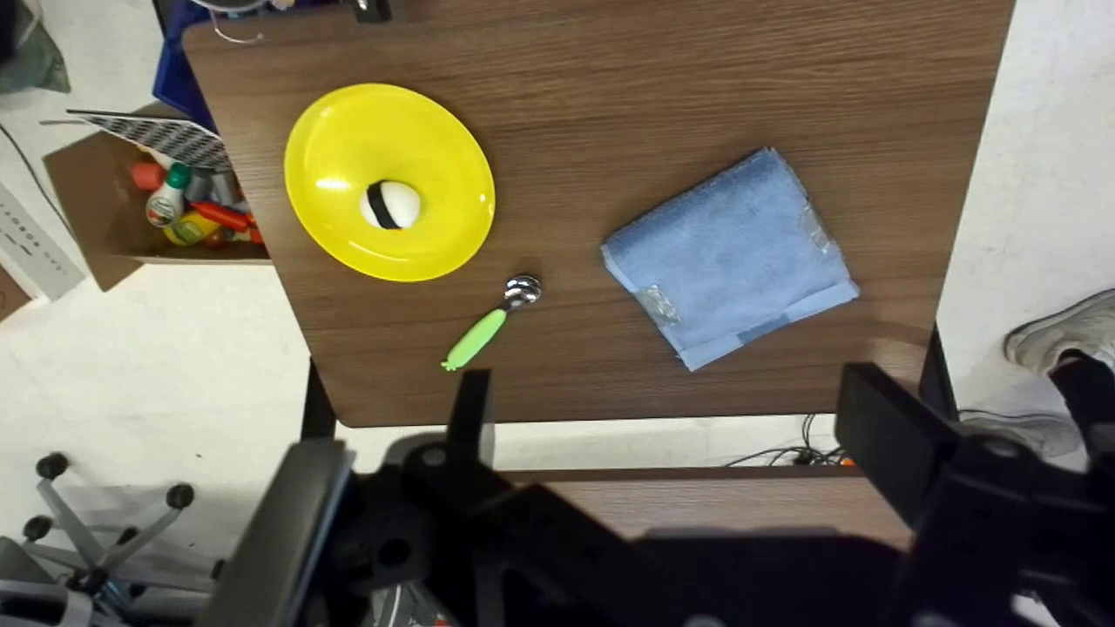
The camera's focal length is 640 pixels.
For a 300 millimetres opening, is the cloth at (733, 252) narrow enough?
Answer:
yes
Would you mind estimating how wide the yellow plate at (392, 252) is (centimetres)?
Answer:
19.0 centimetres
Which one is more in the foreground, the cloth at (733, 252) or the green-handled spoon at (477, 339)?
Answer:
the cloth
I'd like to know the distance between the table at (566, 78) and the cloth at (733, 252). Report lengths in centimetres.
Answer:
20.9 centimetres
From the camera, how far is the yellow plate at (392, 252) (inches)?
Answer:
24.7 inches
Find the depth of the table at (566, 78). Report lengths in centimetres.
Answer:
52.2 centimetres
